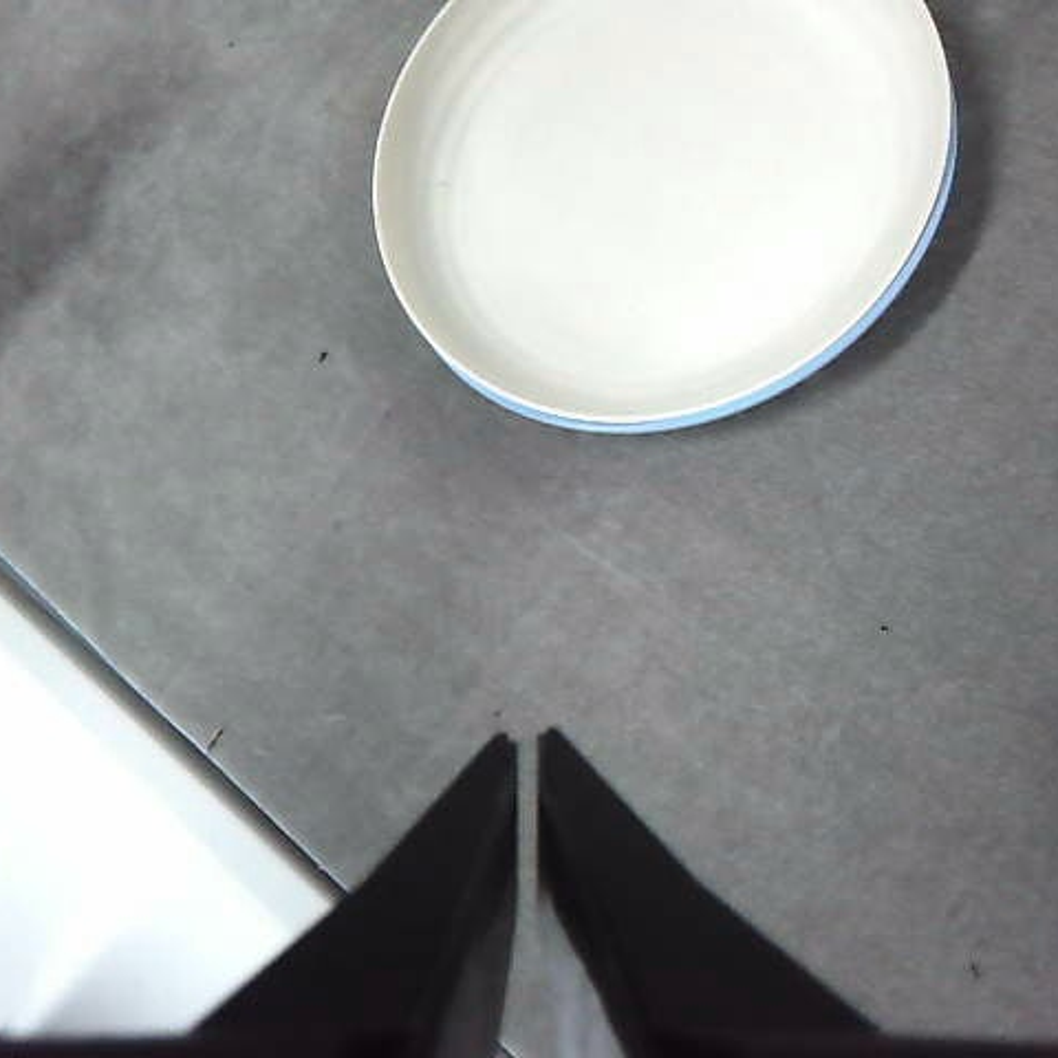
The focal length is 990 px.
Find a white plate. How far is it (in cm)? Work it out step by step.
Location: (649, 208)
Edges: (375, 216), (937, 216)
Apparent size = 937 - 375 = 562 px
Real size ≈ 20.0 cm
Depth = focal length * real size / apparent size = 990 * 20.0 / 562 = 35.2 cm
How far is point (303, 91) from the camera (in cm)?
45.3
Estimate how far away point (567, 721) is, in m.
0.336
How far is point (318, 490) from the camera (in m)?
0.394
